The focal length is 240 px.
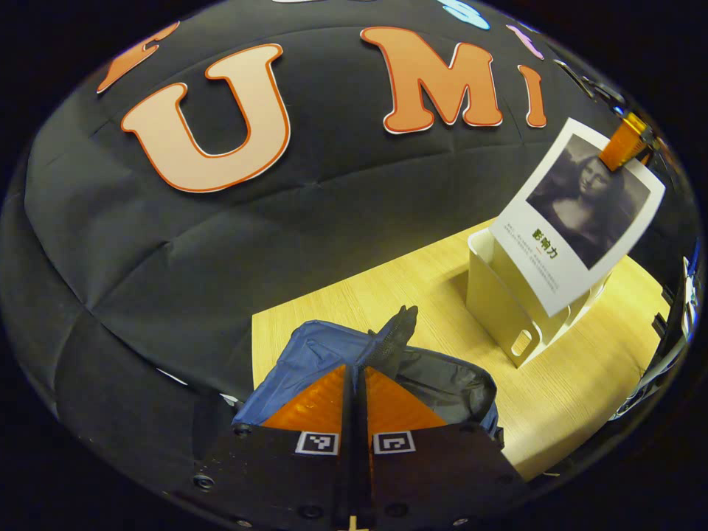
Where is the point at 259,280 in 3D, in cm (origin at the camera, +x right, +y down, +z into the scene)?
(-24.2, 4.3, 57.2)

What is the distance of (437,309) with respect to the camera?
51.7 cm

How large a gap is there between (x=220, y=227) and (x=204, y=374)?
503 millimetres

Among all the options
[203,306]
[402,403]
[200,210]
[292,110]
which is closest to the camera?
[402,403]

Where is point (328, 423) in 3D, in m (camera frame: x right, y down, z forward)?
(-0.010, 0.073, 0.076)

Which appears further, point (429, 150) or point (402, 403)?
point (429, 150)

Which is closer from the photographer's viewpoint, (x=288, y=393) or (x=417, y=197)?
(x=288, y=393)

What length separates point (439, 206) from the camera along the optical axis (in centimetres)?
59.0

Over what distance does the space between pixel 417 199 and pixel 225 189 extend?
1.435 feet

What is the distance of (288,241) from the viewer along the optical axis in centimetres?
52.4

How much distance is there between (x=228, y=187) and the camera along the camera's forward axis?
387 millimetres

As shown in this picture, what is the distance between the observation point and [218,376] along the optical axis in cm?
58.2

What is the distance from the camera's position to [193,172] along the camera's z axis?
0.332m

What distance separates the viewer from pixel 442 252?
2.144 feet

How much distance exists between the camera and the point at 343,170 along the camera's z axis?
43.6cm

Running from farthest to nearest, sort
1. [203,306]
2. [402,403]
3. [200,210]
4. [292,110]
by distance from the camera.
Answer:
[203,306], [200,210], [292,110], [402,403]

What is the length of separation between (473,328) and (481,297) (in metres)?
0.090

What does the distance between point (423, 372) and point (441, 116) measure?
1.835ft

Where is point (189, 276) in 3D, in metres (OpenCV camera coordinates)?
(-0.398, 0.029, 0.470)

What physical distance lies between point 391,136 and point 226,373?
86.9 cm

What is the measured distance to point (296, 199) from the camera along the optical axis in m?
0.457

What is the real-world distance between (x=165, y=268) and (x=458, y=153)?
76.4 cm

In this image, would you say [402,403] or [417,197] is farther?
[417,197]
